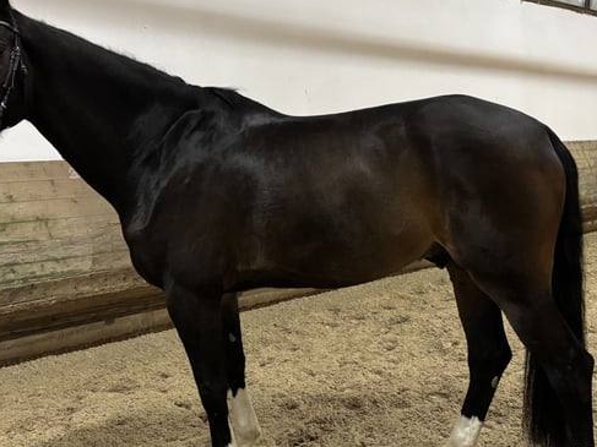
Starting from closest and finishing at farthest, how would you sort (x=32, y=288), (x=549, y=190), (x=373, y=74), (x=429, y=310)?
(x=549, y=190), (x=32, y=288), (x=429, y=310), (x=373, y=74)

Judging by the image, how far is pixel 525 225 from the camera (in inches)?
56.0

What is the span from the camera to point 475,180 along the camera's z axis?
4.68 feet

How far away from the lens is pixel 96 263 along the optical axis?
2.82 m

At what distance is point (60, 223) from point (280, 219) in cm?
167

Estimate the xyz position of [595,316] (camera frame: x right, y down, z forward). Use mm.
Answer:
(1753, 549, 3002)

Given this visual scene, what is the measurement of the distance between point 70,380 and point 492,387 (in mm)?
1898

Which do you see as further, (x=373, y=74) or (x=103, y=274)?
(x=373, y=74)

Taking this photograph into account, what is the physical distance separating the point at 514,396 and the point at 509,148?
4.07 ft

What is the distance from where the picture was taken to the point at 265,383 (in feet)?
7.86

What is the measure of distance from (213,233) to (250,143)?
0.30 metres

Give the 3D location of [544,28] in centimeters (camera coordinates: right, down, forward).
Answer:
(257, -203, 525)

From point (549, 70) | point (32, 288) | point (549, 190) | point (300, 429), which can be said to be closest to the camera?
point (549, 190)

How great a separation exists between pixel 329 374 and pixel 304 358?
22 centimetres

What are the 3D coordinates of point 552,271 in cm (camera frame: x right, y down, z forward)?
(77, 14, 154)

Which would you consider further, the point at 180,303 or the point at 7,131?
the point at 7,131

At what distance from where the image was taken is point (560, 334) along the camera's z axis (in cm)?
141

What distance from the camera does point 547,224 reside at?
57.2 inches

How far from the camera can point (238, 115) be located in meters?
1.68

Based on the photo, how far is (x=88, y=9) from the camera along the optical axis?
2.87 meters

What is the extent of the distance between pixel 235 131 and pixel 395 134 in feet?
1.63

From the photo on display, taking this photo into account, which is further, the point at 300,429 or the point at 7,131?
the point at 7,131

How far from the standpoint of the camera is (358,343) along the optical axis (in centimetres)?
278
